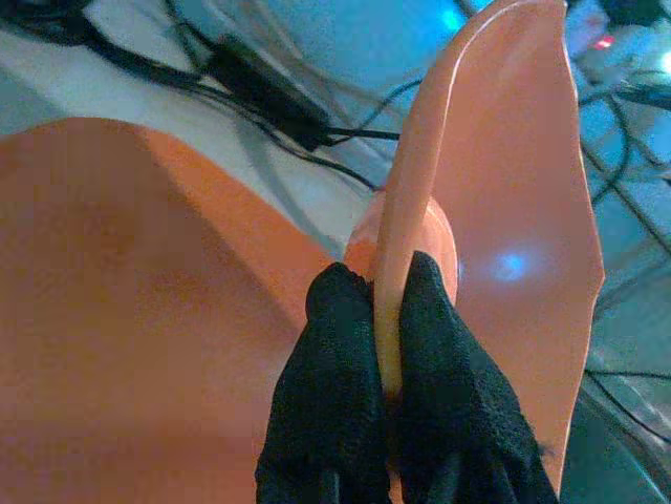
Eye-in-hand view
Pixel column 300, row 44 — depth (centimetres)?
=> Its depth is about 41.7cm.
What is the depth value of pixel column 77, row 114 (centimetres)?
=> Its depth is about 22.1cm.
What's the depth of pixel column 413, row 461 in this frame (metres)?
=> Roughly 0.065m.
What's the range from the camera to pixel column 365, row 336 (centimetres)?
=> Looks like 6.7cm.
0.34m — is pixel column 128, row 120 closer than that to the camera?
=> yes
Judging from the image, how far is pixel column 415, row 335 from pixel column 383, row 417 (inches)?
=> Around 0.6in.
